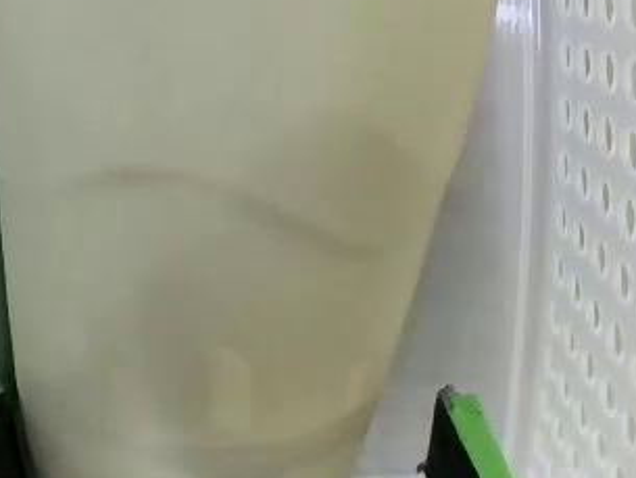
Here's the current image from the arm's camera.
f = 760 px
1. How far is the spot at pixel 263,303 from where the picture was taken? (Unit: millimetres)
101 mm from the camera.
2. Can you tell if the tan cup @ 238,232 is more than 47 mm away from the camera? True or false?
True
3. Tell me how far into the scene the spot at pixel 424,34 sits, measured from the camera. (Unit: millimetres)
It's roughly 88 mm from the lens.
